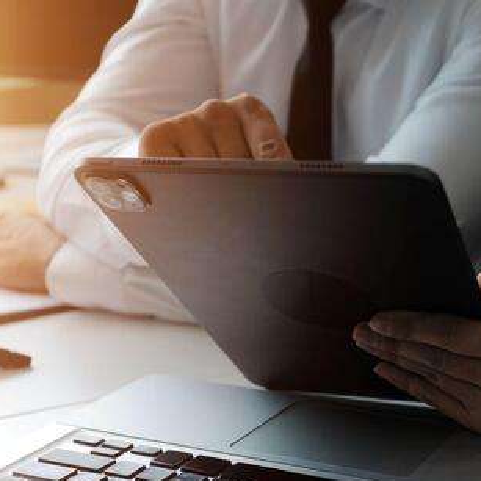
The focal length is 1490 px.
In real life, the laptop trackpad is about 12cm long.
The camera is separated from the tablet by 78cm.
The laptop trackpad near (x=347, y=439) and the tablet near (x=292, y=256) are 10cm apart.
